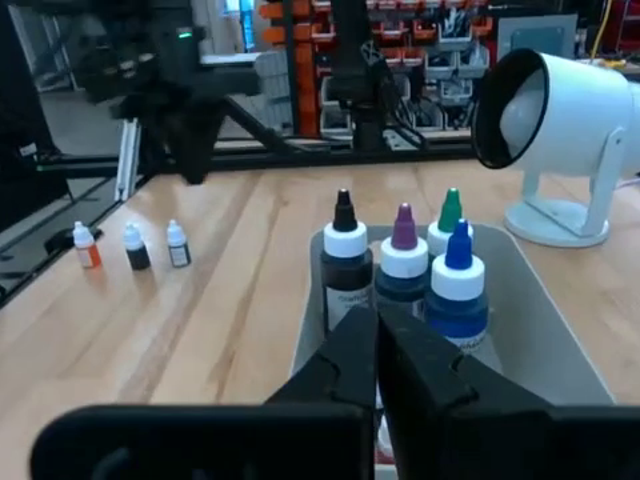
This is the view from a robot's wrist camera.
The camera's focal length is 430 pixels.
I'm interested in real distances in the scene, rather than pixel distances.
The distance of the spot at [120, 320] from the spot at [316, 190] is about 32.4cm.
Of the spot at [584, 286] and the spot at [450, 212], the shallower in depth is the spot at [450, 212].
Between the spot at [66, 383] and the spot at [308, 96], the more distant from the lens is the spot at [308, 96].
The distance from the camera to the spot at [120, 320] is 37.1cm.
